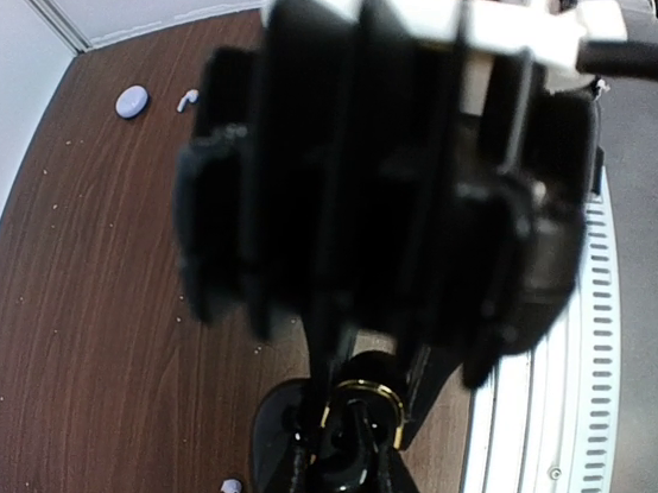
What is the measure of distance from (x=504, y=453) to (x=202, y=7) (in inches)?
28.92

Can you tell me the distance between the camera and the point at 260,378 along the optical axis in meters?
0.332

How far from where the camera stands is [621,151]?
12.69 inches

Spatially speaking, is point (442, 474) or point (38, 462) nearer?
point (442, 474)

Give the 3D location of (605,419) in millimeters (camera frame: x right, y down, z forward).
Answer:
(225, 140, 251)

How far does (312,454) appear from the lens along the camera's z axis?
92 millimetres

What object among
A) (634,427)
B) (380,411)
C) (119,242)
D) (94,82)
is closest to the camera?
(380,411)

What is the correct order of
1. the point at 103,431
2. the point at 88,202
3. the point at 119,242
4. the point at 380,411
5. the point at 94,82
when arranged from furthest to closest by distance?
the point at 94,82 → the point at 88,202 → the point at 119,242 → the point at 103,431 → the point at 380,411

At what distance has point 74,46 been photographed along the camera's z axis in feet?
2.074

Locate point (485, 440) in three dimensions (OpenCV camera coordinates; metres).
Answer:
(0.122, 0.151, 0.272)

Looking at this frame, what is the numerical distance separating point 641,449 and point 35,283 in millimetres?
699

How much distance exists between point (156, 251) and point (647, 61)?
1.417 ft

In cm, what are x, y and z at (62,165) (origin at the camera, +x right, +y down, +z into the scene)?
(-39.9, -12.3, 50.1)

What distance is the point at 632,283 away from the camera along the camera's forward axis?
0.282 metres

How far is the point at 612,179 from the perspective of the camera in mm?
316

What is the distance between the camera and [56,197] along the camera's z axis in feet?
1.574

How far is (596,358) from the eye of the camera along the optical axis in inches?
10.65

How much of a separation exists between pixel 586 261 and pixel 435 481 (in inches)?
8.84

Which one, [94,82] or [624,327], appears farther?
[94,82]

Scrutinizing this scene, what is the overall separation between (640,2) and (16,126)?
102.2cm

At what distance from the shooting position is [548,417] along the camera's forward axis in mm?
265

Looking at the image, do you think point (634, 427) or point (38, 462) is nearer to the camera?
point (634, 427)

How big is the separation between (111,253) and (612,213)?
0.528 m
